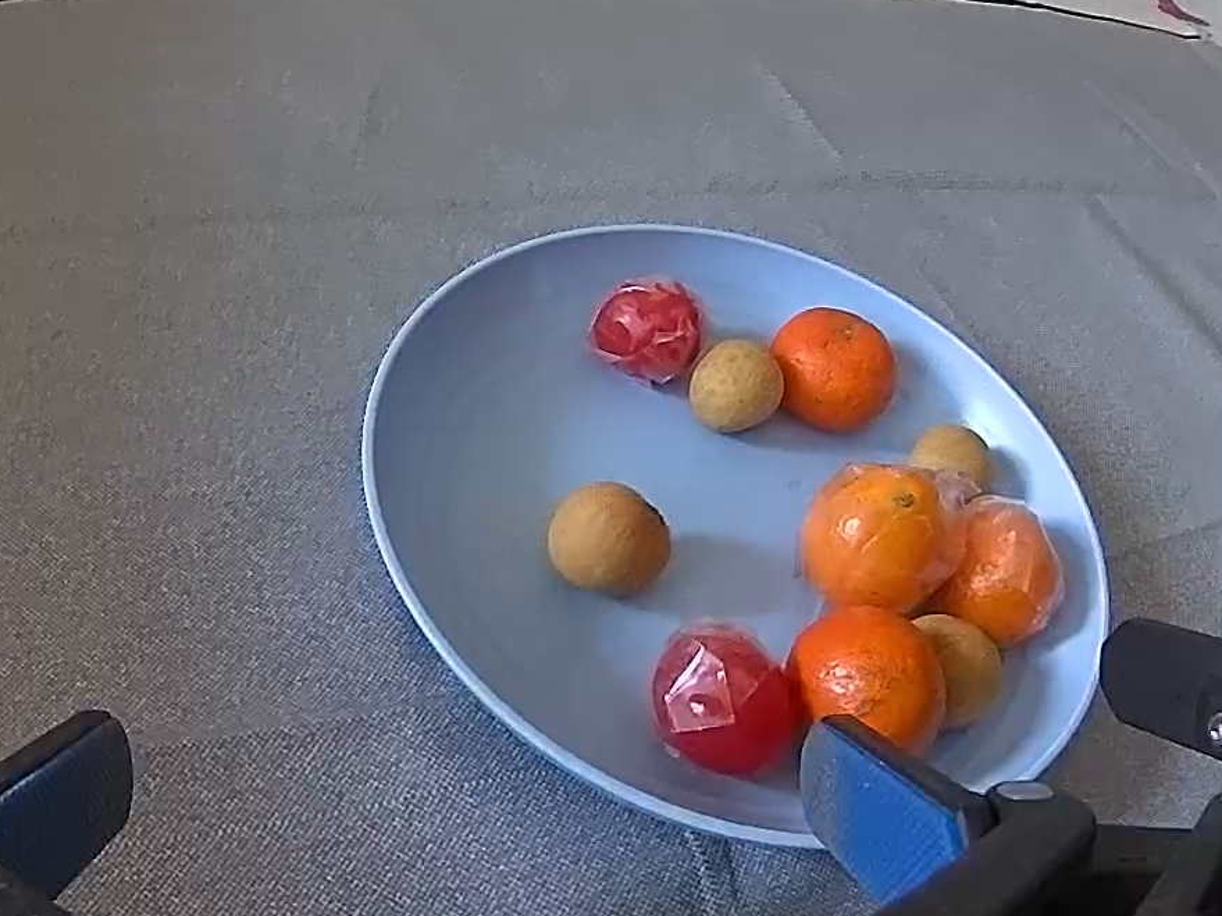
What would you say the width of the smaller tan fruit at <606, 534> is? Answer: Approximately 2.9 cm
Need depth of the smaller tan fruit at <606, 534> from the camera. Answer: Approximately 23.7 cm
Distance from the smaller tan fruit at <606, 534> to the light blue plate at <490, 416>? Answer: Approximately 5.5 cm
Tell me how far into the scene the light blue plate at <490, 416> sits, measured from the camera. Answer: Approximately 27.6 cm
